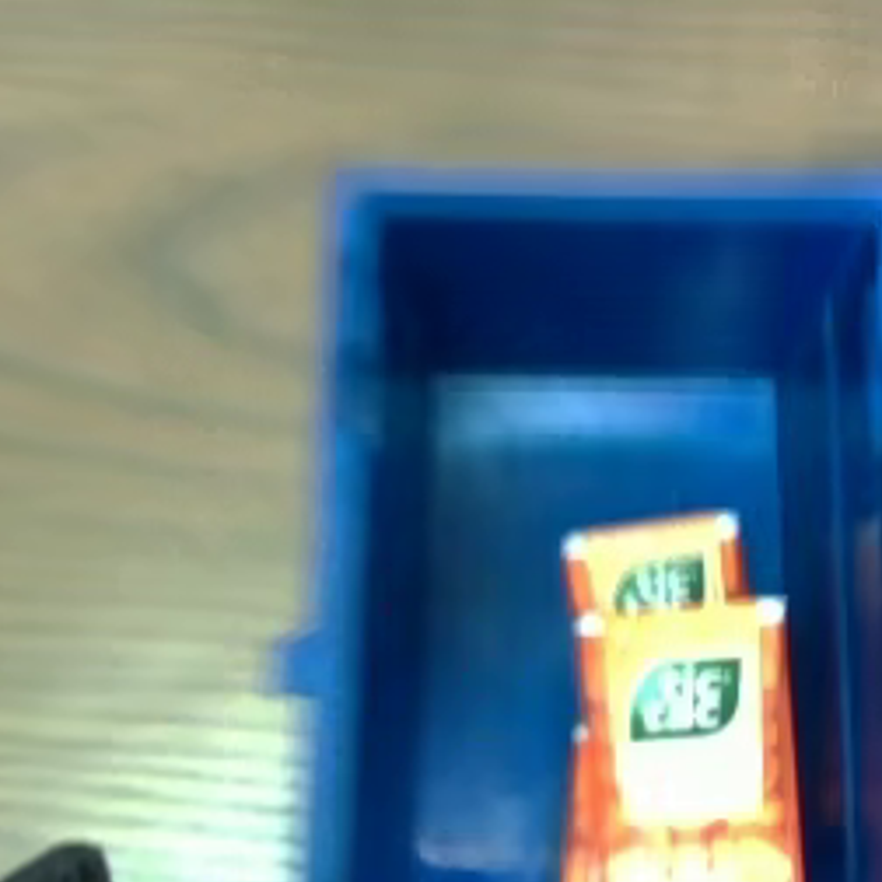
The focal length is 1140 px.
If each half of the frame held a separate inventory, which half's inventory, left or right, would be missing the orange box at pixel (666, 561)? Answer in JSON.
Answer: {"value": "left"}
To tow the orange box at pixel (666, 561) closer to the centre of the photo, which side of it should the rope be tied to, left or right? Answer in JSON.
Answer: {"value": "left"}
